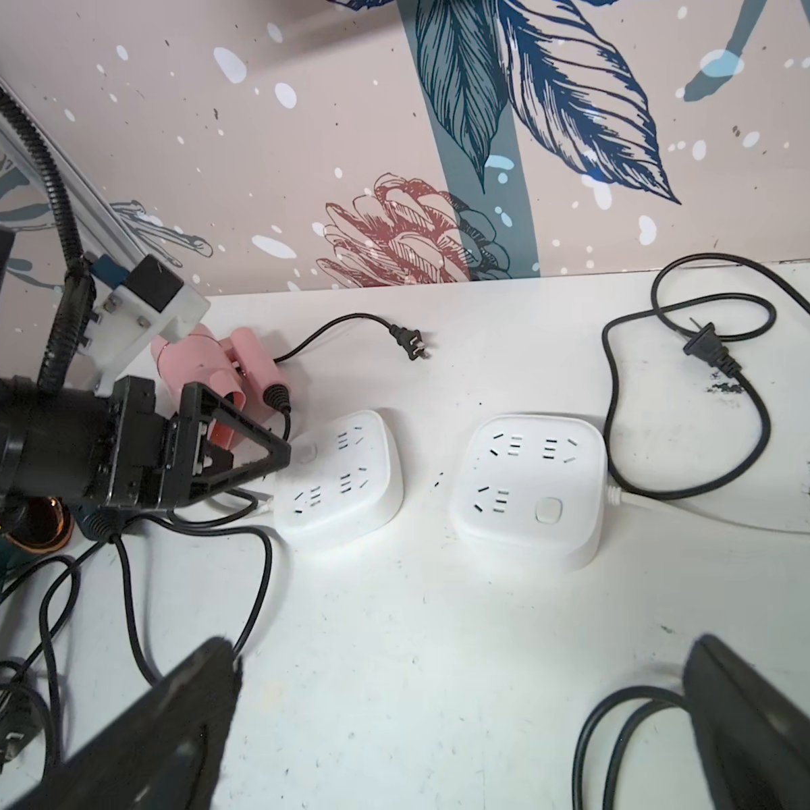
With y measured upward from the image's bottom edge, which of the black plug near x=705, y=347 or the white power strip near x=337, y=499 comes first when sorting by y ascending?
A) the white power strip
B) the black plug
A
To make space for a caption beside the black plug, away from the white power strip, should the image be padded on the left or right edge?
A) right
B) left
A
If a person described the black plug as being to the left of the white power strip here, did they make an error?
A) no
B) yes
B
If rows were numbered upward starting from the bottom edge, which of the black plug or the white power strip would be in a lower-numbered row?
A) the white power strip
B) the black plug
A
